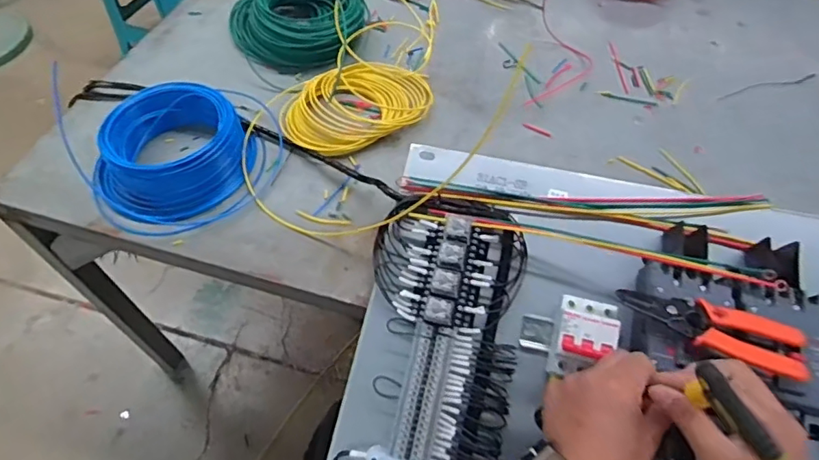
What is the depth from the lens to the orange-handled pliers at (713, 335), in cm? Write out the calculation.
Edges: (617, 295), (804, 358)
Actual size across the line of sight ≈ 18.1 cm
Size in pixels = sqrt((804 - 617)^2 + (358 - 295)^2) = 197 px
Focal length ≈ 540 px
Distance from the camera = focal length * actual size / size in pixels = 540 * 18.1 / 197 = 49.6 cm
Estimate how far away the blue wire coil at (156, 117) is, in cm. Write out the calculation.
Edges: (97, 150), (243, 150)
Actual size across the line of sight ≈ 19.9 cm
Size in pixels = 243 - 97 = 146 px
Distance from the camera = focal length * actual size / size in pixels = 540 * 19.9 / 146 = 73.6 cm
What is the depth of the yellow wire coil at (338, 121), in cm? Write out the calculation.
Edges: (290, 139), (424, 75)
Actual size across the line of sight ≈ 22.6 cm
Size in pixels = sqrt((424 - 290)^2 + (139 - 75)^2) = 148 px
Distance from the camera = focal length * actual size / size in pixels = 540 * 22.6 / 148 = 82.5 cm
